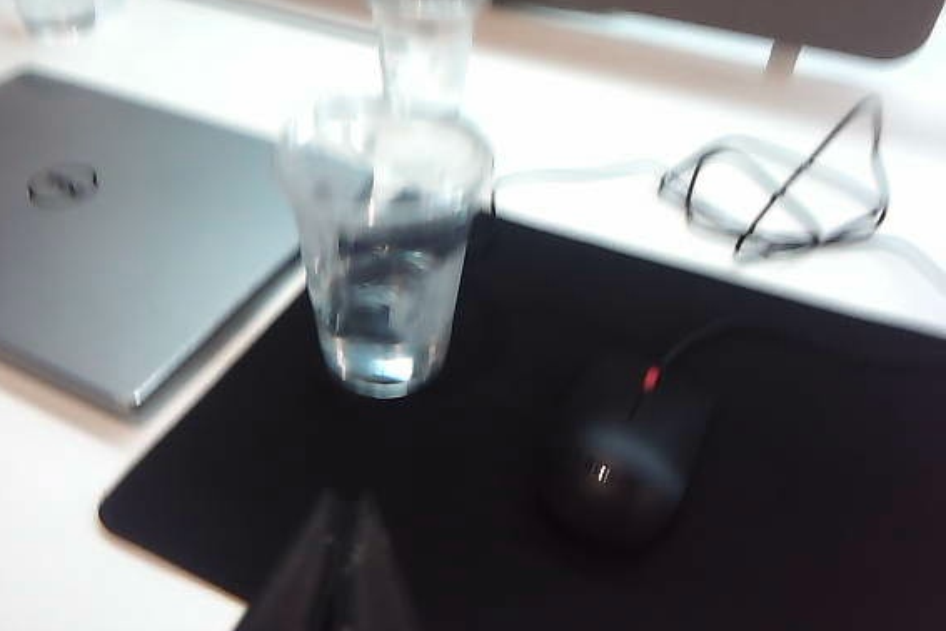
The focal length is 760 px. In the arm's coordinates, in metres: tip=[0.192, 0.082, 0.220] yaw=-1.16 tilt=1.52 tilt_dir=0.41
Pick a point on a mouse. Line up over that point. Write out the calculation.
Mouse: pixel (633, 421)
Going straight down, the gripper lands: below the picture
Gap right in the picture: about 0.101 m
Gap up in the picture: about 0.165 m
Picture right, in the arm's axes = (cos(yaw), sin(yaw)) = (cos(-1.16), sin(-1.16)) = (0.399, -0.917)
Picture up, in the arm's axes = (-sin(yaw), cos(yaw)) = (0.917, 0.399)
Move = gap right * picture right + gap up * picture up = 0.101 * (0.399, -0.917) + 0.165 * (0.917, 0.399) = (0.192, -0.027) m
Target = tip + move = (0.192, 0.082) + (0.192, -0.027) = (0.384, 0.055) m
Length of the move = sqrt(0.192^2 + (-0.027)^2) = 0.194 m
Already lined up (within 0.02 m)? 0.194 >= 0.02, so no
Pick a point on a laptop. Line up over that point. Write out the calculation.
Laptop: pixel (109, 226)
Going straight down, the gripper lands: below the picture
Gap right in the picture: about -0.174 m
Gap up in the picture: about 0.307 m
Picture right, in the arm's axes = (cos(yaw), sin(yaw)) = (cos(-1.16), sin(-1.16)) = (0.399, -0.917)
Picture up, in the arm's axes = (-sin(yaw), cos(yaw)) = (0.917, 0.399)
Move = gap right * picture right + gap up * picture up = -0.174 * (0.399, -0.917) + 0.307 * (0.917, 0.399) = (0.212, 0.282) m
Target = tip + move = (0.192, 0.082) + (0.212, 0.282) = (0.404, 0.364) m
Length of the move = sqrt(0.212^2 + 0.282^2) = 0.353 m
Already lined up (within 0.02 m)? 0.353 >= 0.02, so no
